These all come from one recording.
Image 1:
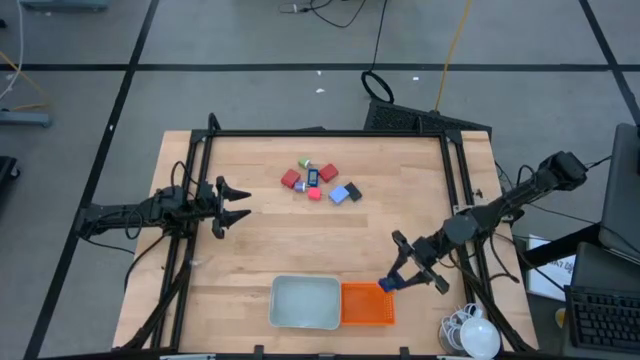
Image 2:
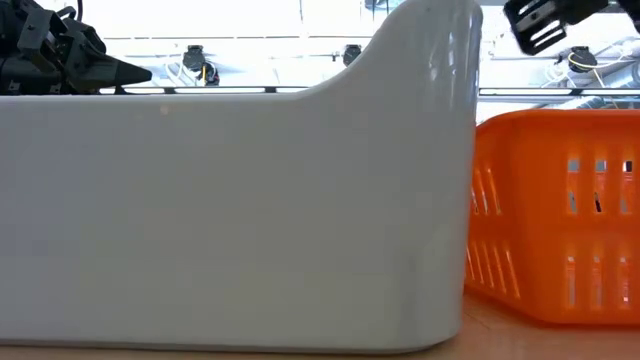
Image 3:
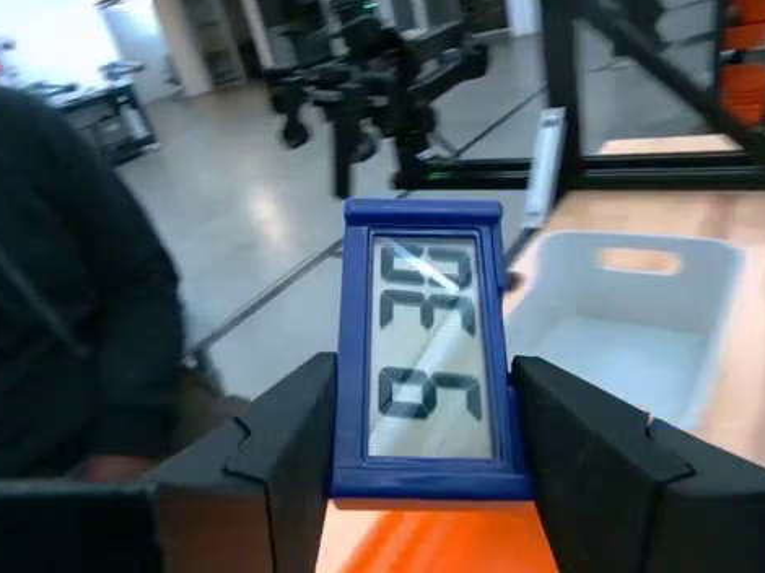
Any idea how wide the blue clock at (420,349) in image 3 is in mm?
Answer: ~33 mm
